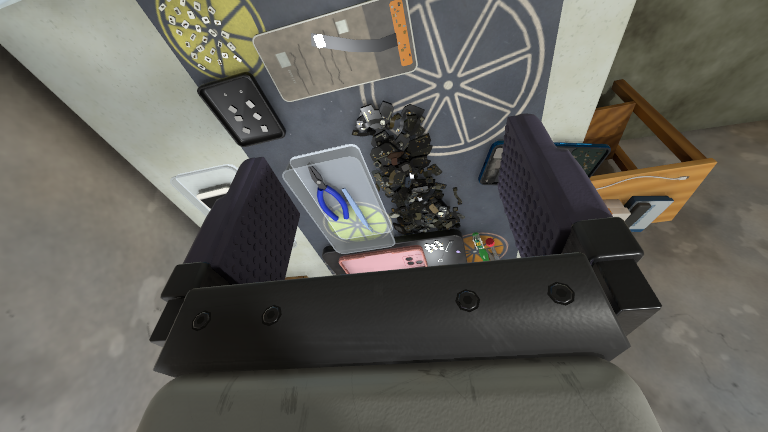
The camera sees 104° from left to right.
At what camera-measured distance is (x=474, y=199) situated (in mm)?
487

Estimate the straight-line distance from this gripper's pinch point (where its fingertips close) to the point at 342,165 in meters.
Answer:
0.31

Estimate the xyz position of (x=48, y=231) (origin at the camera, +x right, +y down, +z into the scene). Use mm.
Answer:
(-392, 18, 351)

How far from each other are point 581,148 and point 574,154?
11mm

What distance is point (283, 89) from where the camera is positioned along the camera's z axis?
343 mm

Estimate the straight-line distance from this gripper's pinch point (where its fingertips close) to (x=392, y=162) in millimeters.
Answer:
295

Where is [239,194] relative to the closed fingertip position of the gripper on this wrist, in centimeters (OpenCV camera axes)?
(-5.4, 1.1, -2.1)

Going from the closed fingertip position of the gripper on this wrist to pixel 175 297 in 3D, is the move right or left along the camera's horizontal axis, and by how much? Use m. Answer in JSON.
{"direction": "left", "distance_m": 0.060}

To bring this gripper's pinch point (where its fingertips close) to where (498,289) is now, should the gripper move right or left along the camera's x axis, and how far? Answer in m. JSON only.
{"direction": "right", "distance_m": 0.022}

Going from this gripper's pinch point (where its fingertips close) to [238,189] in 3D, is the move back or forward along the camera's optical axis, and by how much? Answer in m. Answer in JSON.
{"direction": "back", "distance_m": 0.019}

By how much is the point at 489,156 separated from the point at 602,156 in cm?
16.1

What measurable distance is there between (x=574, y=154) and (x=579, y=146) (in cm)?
1.7

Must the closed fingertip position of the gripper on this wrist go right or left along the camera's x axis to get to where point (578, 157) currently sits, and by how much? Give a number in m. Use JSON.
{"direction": "right", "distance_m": 0.269}

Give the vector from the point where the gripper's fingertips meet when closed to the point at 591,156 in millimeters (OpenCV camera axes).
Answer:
(286, -64, 287)

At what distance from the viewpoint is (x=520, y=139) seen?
0.10m

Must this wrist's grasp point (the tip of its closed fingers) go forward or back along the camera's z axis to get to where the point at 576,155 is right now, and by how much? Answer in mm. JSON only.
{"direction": "forward", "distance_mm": 285}

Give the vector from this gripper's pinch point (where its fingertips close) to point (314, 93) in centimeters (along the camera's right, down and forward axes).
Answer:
(-8.1, -12.3, 21.6)

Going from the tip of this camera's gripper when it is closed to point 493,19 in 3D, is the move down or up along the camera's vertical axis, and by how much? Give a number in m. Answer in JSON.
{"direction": "up", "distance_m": 0.172}

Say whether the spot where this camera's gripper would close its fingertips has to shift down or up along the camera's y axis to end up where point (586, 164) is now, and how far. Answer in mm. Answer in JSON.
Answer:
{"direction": "up", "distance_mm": 55}

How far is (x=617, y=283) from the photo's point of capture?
0.07m
